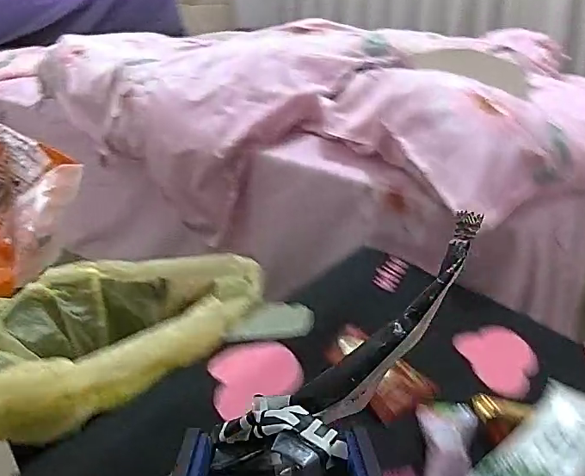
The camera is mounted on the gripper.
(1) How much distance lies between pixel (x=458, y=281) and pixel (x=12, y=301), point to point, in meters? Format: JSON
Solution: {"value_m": 0.47}
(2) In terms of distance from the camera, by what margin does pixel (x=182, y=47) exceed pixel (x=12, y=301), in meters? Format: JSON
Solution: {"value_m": 0.43}
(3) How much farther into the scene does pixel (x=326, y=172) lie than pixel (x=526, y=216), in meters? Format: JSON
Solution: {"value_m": 0.11}
